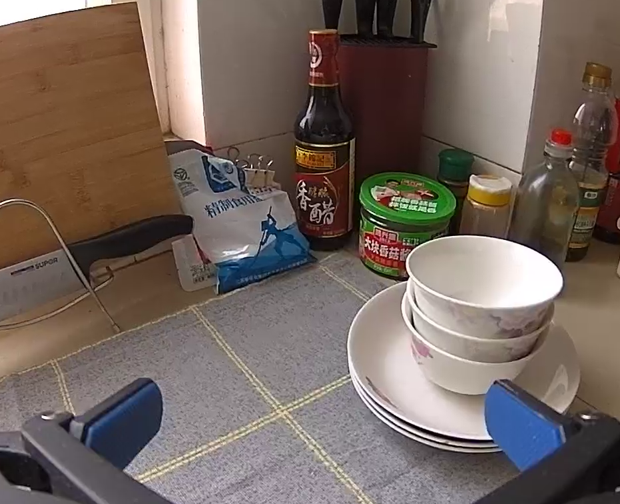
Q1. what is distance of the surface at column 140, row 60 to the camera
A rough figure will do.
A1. 18 in.

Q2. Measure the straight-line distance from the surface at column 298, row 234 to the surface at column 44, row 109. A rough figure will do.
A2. 12 in.

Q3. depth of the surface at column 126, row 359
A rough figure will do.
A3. 16 in.

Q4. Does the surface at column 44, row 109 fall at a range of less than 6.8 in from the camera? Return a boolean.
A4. False

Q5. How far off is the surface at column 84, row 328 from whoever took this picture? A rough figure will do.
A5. 18 in.

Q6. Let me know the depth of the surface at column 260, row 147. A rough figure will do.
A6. 24 in.

